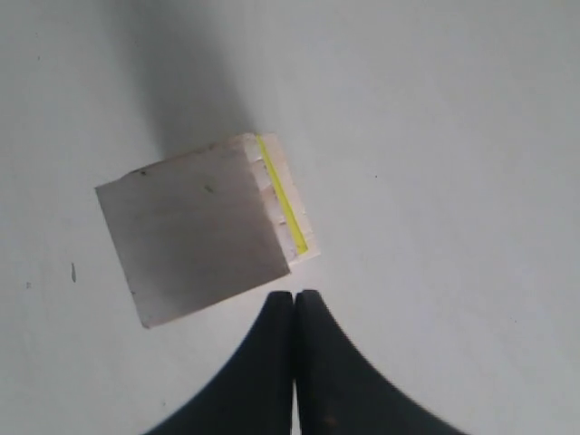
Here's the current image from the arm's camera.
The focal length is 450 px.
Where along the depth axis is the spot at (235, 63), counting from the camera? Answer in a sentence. In camera coordinates, the spot at (235, 63) has a depth of 0.362 m.
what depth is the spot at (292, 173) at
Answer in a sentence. The spot at (292, 173) appears at a camera distance of 0.354 m.
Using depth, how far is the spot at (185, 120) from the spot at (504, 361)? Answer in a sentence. Going straight from the spot at (185, 120) to the spot at (504, 361) covers 0.309 m.
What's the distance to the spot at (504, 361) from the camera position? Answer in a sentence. The range from the camera to the spot at (504, 361) is 0.344 m.
